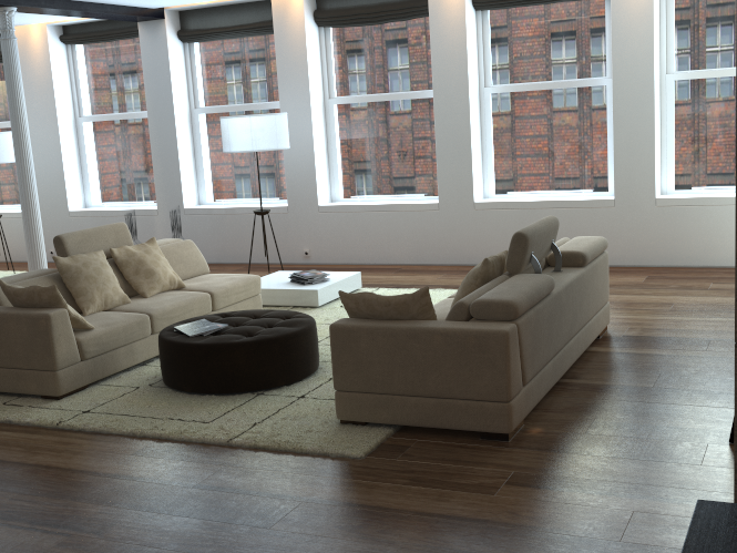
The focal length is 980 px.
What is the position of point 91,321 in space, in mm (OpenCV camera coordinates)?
(-1921, 315, 6785)

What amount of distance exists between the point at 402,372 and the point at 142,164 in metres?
8.10

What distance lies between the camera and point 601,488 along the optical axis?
14.2 feet

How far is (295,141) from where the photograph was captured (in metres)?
11.1

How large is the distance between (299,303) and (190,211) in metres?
3.65

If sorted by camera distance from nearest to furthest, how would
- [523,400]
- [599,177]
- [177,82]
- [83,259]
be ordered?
[523,400], [83,259], [599,177], [177,82]

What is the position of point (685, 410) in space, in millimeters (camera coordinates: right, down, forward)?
(1710, 724, 5310)

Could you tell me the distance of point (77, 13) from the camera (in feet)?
34.1

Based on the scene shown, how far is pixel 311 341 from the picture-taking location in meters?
6.39

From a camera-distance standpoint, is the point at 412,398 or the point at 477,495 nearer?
the point at 477,495

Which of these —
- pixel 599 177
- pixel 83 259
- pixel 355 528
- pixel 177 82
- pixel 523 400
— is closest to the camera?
pixel 355 528

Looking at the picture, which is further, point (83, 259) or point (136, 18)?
point (136, 18)

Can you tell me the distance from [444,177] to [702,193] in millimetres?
2575

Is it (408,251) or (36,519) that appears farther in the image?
(408,251)

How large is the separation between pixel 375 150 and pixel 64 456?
6.53 meters

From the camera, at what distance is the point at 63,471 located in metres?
4.98

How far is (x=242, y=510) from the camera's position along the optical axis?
4338 mm

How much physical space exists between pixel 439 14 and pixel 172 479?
670 cm

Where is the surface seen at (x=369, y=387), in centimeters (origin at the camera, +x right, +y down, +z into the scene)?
(1, 59, 525)

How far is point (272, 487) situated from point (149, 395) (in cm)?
189

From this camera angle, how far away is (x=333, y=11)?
10.8 meters

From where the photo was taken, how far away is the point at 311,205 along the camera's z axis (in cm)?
1112

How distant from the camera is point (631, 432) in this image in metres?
5.02
